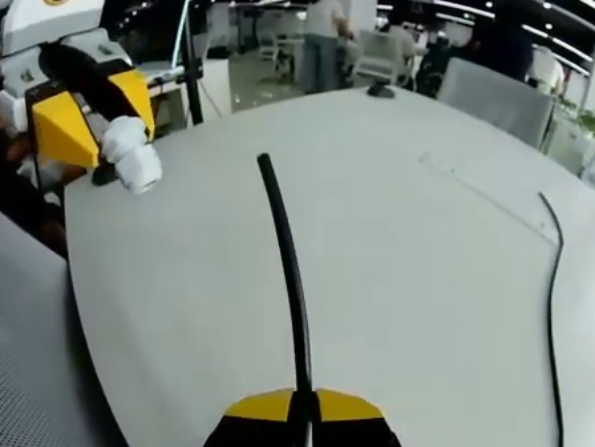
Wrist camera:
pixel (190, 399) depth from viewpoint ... 17.3cm
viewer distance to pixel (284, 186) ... 39.7cm
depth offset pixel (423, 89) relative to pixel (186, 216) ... 176.5cm
